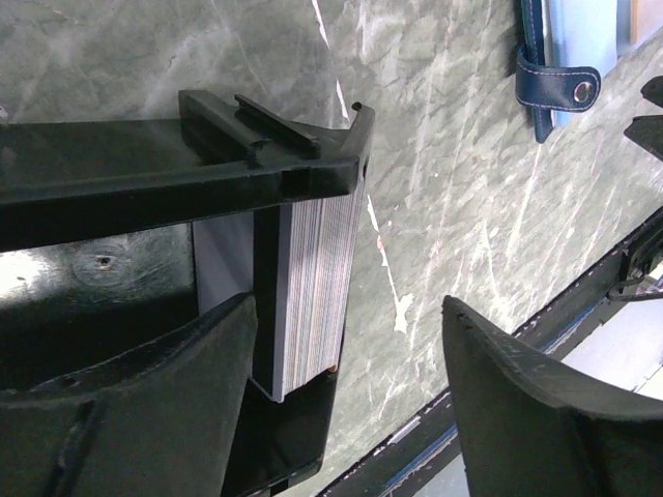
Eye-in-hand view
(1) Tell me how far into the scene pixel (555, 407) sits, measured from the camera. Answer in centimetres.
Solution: About 6.0 cm.
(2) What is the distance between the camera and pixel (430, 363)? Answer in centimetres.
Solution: About 33.4 cm.
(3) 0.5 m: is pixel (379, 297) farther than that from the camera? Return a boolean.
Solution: False
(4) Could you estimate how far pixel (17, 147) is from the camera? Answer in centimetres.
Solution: Looks like 11.6 cm.
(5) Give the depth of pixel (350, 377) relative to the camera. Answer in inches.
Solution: The depth is 11.3 in.
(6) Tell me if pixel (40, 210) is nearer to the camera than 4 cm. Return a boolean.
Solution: False
